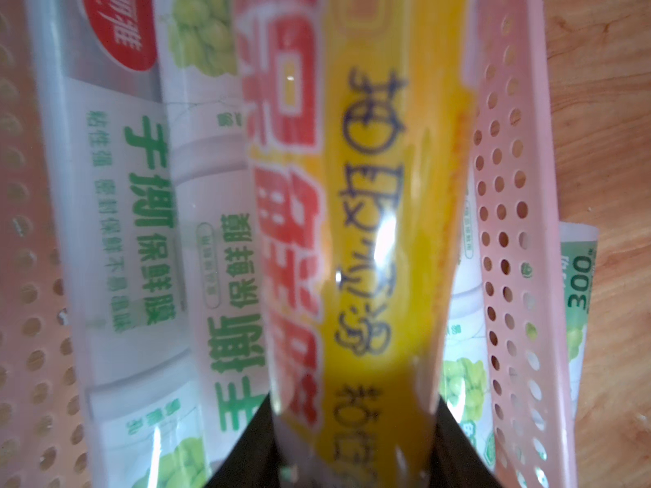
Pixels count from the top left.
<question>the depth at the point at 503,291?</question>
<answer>roughly 5.9 in</answer>
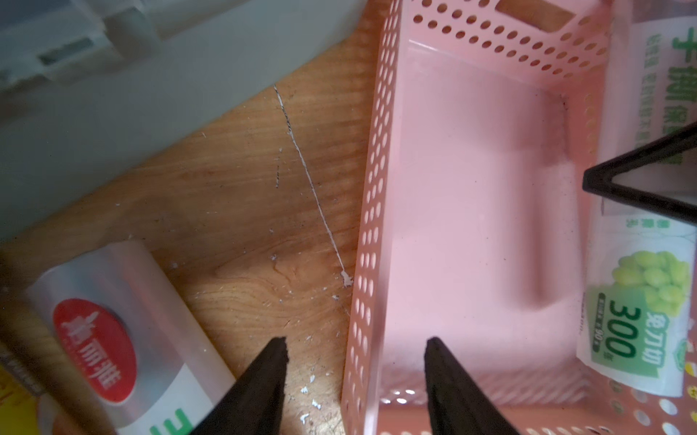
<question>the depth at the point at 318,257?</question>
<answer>roughly 7.5 in</answer>
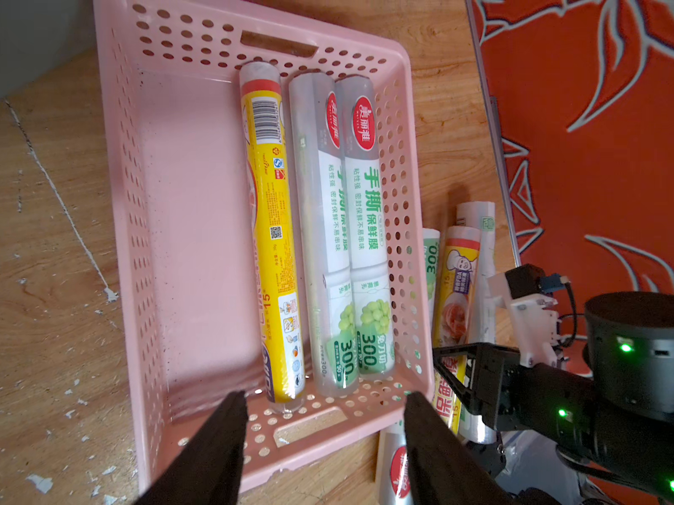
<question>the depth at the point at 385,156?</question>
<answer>roughly 12.2 in</answer>
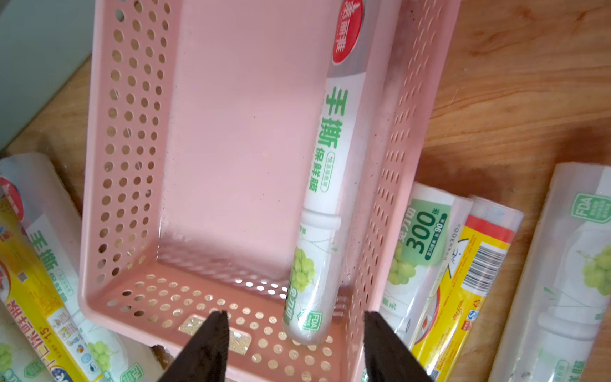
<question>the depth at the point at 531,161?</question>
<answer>roughly 8.6 in</answer>
